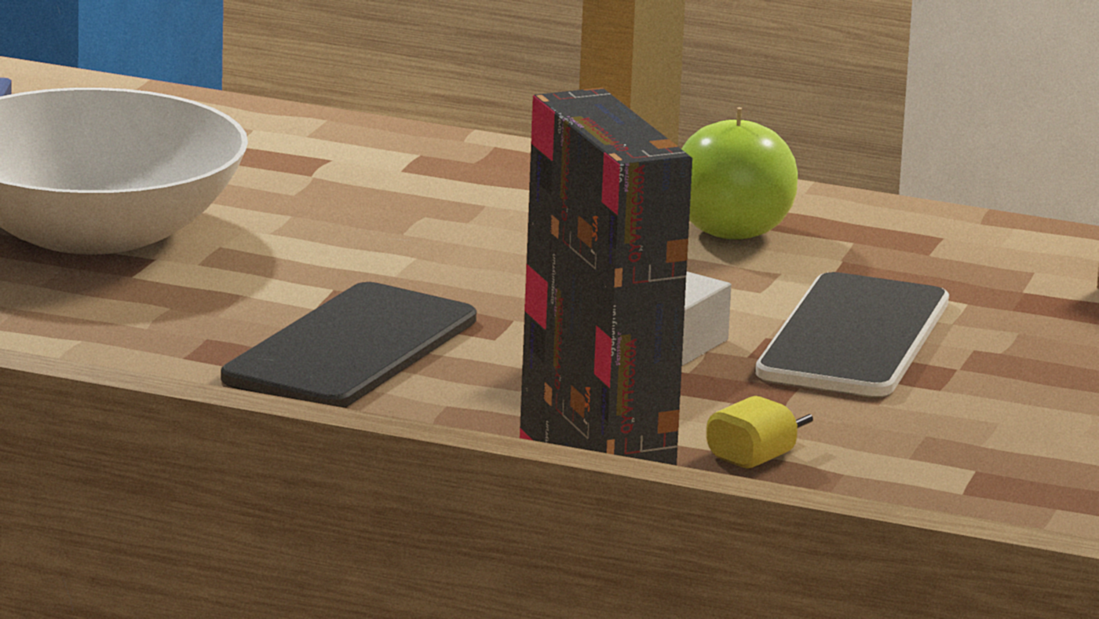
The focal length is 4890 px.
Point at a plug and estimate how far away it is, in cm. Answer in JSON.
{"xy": [753, 431], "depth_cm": 240.8}
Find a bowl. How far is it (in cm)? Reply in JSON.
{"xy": [110, 155], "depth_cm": 274.6}
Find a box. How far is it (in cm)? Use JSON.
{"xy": [604, 279], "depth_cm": 230.1}
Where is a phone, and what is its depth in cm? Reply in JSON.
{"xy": [852, 335], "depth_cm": 256.9}
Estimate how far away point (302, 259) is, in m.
2.664
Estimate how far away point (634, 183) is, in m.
2.275
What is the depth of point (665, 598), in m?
2.148
